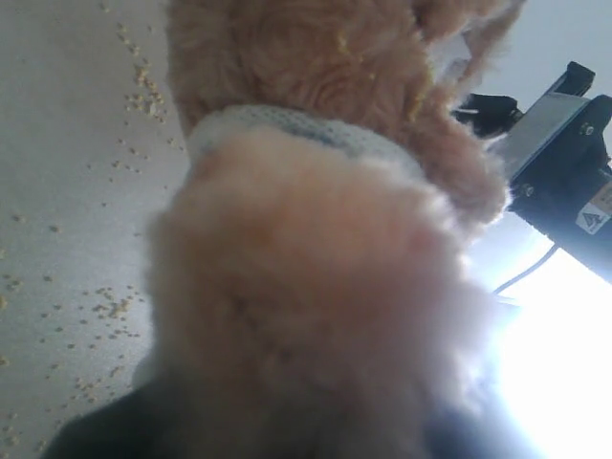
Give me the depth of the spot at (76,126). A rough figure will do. 7 inches
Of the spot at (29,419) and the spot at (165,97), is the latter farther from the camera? yes
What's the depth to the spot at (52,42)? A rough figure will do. 6 inches
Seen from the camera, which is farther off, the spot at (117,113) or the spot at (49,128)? the spot at (117,113)
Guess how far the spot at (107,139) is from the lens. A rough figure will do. 7 inches
